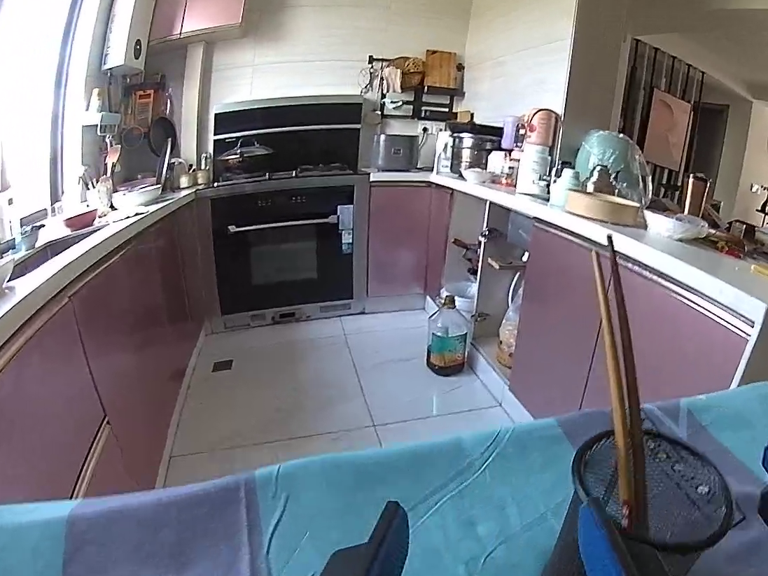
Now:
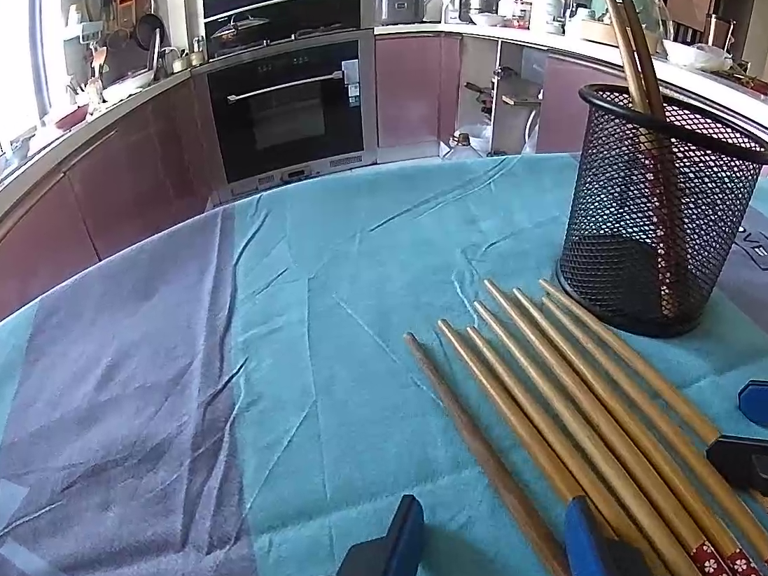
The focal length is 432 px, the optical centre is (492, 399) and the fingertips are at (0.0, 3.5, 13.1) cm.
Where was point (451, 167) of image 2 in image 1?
[450, 441]
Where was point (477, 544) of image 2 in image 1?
out of view
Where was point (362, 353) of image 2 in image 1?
out of view
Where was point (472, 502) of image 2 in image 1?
out of view
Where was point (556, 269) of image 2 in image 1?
out of view
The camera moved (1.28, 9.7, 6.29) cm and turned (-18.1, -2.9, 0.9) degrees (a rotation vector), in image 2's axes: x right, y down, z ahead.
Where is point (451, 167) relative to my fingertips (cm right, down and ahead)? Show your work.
In image 1: (450, 441)
Lens distortion: too large to triangulate
Depth ≈ 27.4 cm
Right of the camera ≈ -2.9 cm
Down from the camera ≈ -16.5 cm
Offset = (right, down, depth) − fingertips = (-2.9, -16.5, 27.4) − (0.0, 3.5, 13.1) = (-2.9, -20.0, 14.3) cm
Between the fingers? no
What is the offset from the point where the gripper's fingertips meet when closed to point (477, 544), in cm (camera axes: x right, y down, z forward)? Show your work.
In image 1: out of view, so can't triangulate
Depth ≈ 12.2 cm
Right of the camera ≈ -0.5 cm
Down from the camera ≈ 4.3 cm
Offset = (right, down, depth) − fingertips = (-0.5, 4.3, 12.2) − (0.0, 3.5, 13.1) = (-0.5, 0.8, -0.9) cm
Between the fingers? yes
